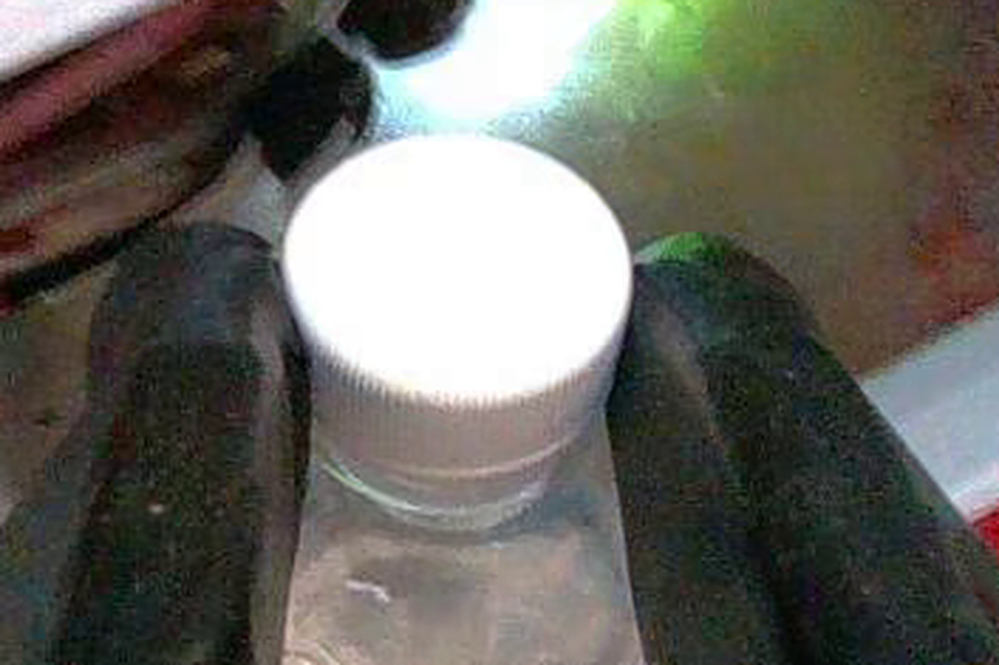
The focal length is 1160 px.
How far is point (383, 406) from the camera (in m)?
0.09
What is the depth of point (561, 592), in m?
0.11
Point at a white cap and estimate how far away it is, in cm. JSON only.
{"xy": [459, 267], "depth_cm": 9.3}
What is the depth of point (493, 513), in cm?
9.9
